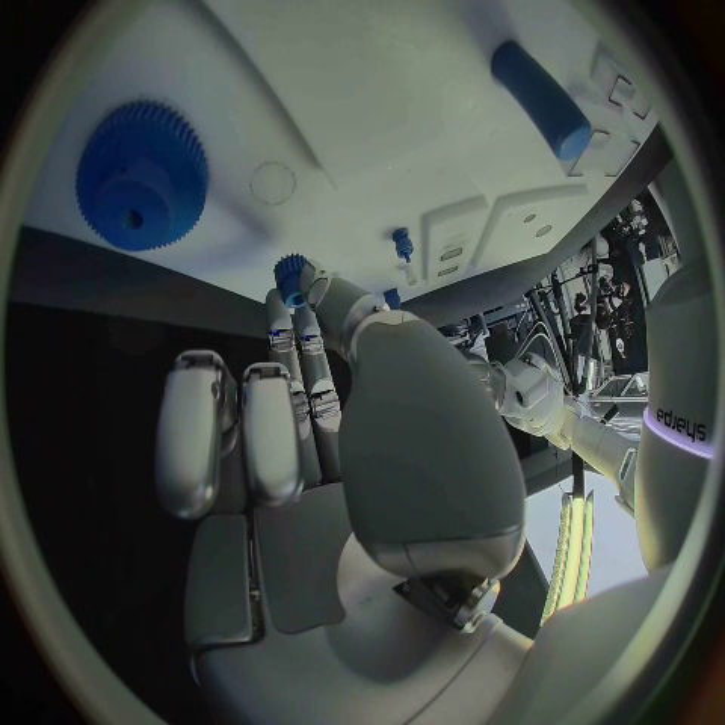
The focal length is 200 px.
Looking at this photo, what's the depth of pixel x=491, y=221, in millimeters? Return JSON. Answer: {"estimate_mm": 147}
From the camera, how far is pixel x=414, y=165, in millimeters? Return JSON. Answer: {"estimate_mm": 92}
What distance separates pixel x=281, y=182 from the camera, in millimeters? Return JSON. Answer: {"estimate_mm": 86}
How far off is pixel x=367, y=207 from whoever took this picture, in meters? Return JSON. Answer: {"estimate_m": 0.119}
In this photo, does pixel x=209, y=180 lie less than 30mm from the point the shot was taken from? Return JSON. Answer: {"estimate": false}
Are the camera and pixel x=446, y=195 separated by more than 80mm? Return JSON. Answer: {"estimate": true}
